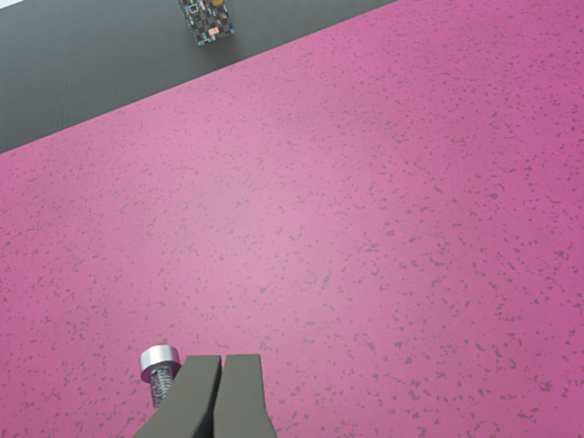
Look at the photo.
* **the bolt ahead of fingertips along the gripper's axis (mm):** 26
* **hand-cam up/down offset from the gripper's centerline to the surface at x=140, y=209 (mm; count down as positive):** -18
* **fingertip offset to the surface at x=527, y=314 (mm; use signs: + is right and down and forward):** (80, -6, 25)
